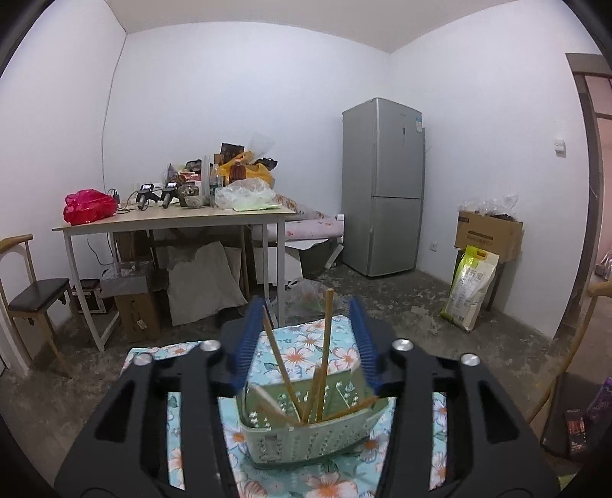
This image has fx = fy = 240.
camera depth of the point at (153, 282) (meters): 1.1
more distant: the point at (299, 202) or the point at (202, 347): point at (299, 202)
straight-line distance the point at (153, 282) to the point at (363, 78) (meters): 2.8
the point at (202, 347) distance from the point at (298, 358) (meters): 0.4
